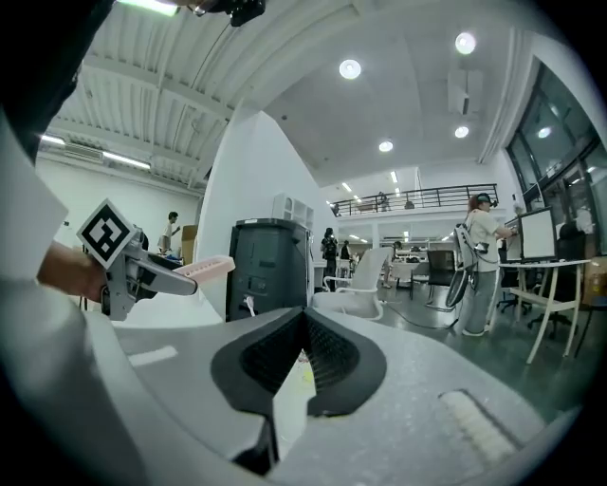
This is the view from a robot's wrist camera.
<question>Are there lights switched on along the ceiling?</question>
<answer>Yes, several are lit.</answer>
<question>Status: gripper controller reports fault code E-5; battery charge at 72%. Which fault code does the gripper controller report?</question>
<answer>E-5</answer>
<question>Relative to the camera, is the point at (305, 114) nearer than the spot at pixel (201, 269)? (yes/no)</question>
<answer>no</answer>
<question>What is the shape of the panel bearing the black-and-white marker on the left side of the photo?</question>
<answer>The panel bearing the marker is square.</answer>
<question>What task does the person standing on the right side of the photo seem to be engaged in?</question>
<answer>The person appears to be working with equipment at a desk while wearing a device on the head.</answer>
